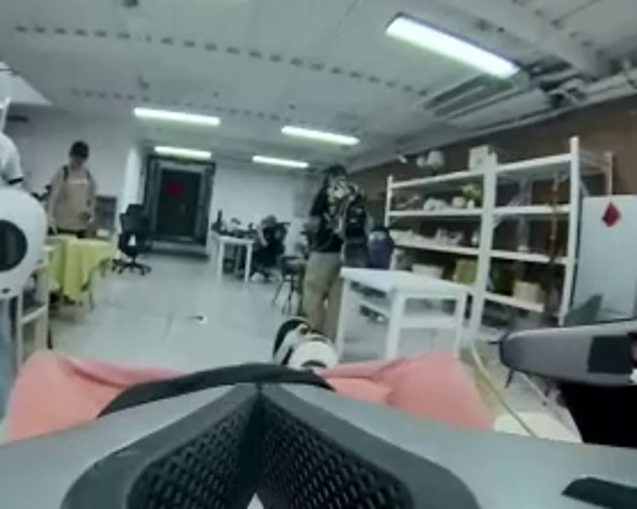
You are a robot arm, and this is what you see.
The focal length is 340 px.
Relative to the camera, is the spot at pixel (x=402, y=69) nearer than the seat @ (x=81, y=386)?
No.
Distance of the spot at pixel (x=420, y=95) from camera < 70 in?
No.
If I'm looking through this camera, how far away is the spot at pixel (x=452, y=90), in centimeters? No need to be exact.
The camera sees the spot at pixel (x=452, y=90) at a depth of 357 cm.
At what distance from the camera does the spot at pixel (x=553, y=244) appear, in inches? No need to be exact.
Relative to the camera, the spot at pixel (x=553, y=244) sits at a depth of 105 in.
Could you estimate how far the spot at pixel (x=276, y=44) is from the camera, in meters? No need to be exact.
The spot at pixel (x=276, y=44) has a depth from the camera of 3.00 m.
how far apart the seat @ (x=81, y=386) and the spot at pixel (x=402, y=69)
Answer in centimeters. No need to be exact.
The 3D distance between the seat @ (x=81, y=386) and the spot at pixel (x=402, y=69) comes to 391 cm.
